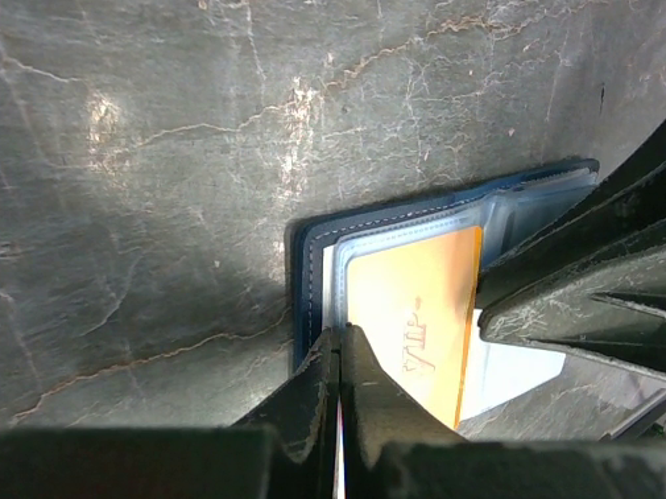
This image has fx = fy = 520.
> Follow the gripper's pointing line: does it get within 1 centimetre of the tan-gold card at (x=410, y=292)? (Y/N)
N
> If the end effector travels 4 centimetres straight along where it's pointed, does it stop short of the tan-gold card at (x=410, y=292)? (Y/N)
N
